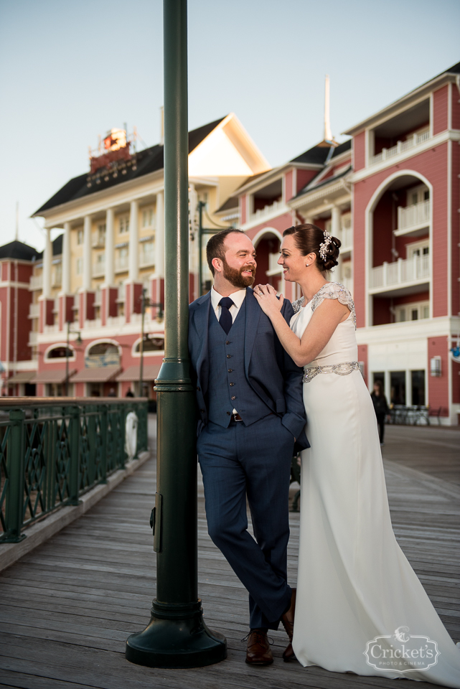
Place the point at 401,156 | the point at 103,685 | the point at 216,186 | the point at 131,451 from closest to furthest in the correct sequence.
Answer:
1. the point at 103,685
2. the point at 131,451
3. the point at 401,156
4. the point at 216,186

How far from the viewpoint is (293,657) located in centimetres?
297

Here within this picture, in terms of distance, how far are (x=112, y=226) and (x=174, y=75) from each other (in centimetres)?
5301

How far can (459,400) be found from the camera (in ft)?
87.7

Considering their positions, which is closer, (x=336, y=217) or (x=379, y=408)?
(x=379, y=408)

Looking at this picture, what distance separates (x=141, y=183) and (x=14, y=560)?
161 ft

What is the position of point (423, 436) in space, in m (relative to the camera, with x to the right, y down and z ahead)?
(5.94, 2.81, 20.45)

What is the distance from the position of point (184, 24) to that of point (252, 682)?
2.94 meters

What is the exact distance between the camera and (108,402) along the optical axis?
9.02 metres

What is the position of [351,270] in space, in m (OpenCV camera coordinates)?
(6.31, -3.83, 34.59)

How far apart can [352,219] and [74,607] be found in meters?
30.6

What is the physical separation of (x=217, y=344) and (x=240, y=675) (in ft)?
4.61

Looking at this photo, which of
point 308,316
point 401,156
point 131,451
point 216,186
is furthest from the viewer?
point 216,186

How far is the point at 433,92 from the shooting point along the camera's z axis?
2745 centimetres

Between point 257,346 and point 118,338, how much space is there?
49.6 metres

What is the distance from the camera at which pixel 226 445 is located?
2900 mm

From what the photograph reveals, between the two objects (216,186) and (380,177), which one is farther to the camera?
(216,186)

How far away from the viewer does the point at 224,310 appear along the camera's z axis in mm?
3125

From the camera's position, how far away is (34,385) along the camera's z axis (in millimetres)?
63562

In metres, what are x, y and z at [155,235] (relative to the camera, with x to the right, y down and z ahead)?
(-5.69, -8.35, 50.75)

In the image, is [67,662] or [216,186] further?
[216,186]

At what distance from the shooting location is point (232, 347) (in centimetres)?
300

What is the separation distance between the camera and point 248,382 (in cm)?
295
